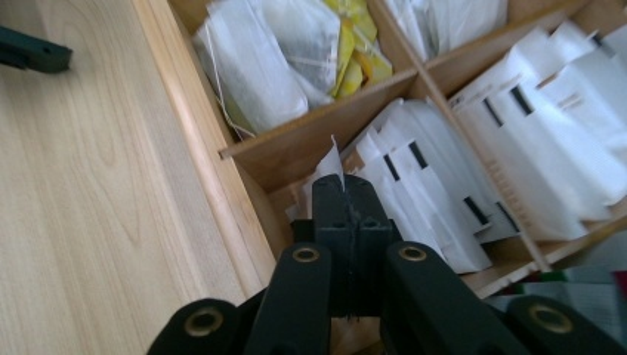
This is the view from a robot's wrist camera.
### If I'm looking through this camera, how far away is the surface at 299,197 in metres?
0.166

### Estimate how far from the lens the surface at 142,272 is. [metres]
0.166

### I want to know how far the surface at 419,156 is from the camera. [metres]
0.111

